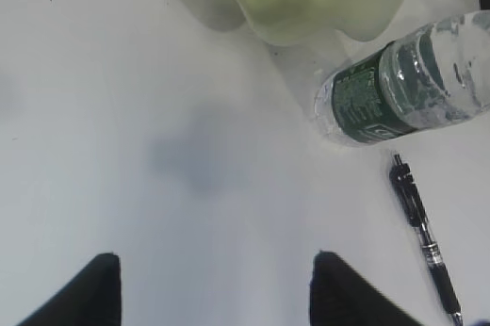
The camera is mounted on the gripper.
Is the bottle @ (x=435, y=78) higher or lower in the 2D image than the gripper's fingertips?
The bottle @ (x=435, y=78) is higher in the 2D image.

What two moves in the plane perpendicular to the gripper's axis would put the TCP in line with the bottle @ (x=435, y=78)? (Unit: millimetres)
Shift 120 mm to the right and 26 mm up.

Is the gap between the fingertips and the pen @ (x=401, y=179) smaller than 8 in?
Nope

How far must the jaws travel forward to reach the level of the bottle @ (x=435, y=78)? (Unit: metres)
Roughly 0.153 m ahead of the tips.

